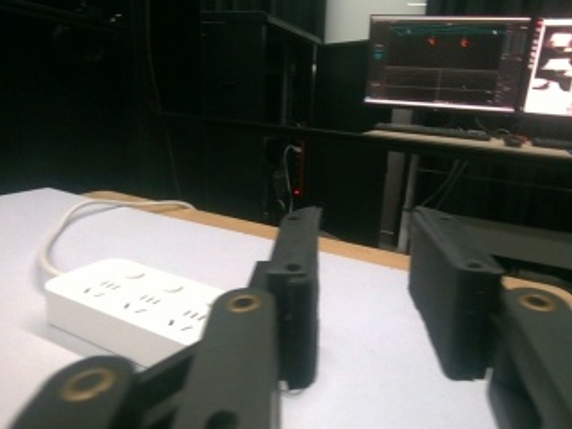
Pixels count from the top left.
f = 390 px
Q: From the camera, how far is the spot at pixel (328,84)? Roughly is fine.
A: about 2.2 m
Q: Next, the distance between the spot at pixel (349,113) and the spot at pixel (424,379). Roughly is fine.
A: about 2.0 m
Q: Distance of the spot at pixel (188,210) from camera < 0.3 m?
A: no
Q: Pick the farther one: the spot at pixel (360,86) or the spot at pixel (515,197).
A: the spot at pixel (360,86)
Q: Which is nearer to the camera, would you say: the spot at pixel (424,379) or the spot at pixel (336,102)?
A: the spot at pixel (424,379)
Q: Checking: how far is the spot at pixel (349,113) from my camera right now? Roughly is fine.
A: about 2.2 m
